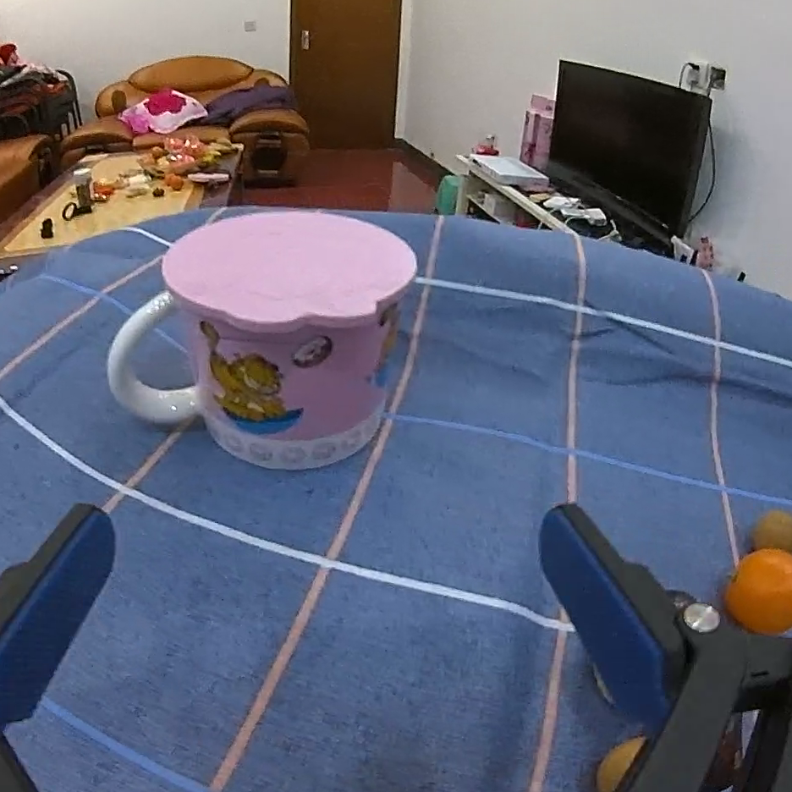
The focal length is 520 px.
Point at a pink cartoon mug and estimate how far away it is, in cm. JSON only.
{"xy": [290, 300], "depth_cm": 17.5}
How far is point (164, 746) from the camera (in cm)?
11.4
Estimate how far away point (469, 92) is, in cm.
277.2
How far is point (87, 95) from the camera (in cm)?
334.7
